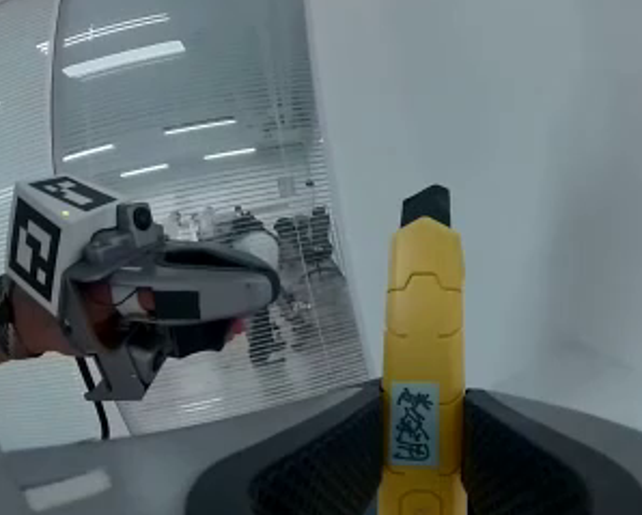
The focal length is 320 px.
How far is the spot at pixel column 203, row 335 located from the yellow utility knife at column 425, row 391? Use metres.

The distance of the spot at pixel column 203, row 335 from the yellow utility knife at column 425, row 391 is about 0.226 m.

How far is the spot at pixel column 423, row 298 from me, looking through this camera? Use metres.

The distance between the lens and the spot at pixel column 423, row 298 is 0.113 m.

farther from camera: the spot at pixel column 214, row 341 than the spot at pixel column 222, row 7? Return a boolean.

False

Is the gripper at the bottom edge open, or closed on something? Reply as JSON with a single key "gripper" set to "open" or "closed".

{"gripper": "closed"}

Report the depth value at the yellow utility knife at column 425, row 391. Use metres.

From the viewpoint of this photo, the yellow utility knife at column 425, row 391 is 0.104 m away.

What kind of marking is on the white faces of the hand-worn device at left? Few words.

black-and-white square fiducial markers

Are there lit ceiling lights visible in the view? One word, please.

Yes

